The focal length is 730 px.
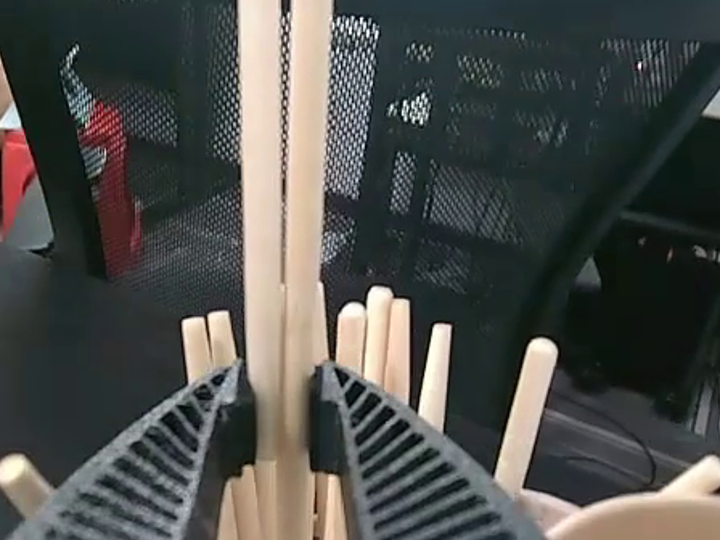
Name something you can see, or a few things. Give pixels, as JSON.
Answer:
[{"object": "black mesh chair", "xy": [527, 151]}]

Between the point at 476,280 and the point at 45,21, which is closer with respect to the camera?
the point at 45,21

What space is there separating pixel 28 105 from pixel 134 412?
0.199 meters

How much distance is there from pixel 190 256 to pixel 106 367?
0.403 ft

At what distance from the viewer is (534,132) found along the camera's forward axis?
1.445 feet

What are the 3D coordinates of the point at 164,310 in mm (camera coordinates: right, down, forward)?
(-118, 25, 436)

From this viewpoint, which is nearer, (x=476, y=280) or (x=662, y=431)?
(x=476, y=280)

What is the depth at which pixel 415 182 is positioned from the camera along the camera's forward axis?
18.24 inches

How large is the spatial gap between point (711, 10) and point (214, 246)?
0.321 meters

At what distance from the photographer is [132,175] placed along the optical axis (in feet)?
1.519

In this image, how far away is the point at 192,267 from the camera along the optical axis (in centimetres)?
49.3

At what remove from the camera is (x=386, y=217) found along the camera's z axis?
1.593 feet

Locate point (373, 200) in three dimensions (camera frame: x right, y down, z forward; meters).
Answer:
(0.009, -0.045, 0.471)

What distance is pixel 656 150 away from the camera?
482 millimetres

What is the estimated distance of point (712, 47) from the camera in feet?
1.353

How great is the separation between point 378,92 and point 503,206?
0.141 meters

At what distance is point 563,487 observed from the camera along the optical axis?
1.175 ft

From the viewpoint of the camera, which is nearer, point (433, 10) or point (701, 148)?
point (433, 10)
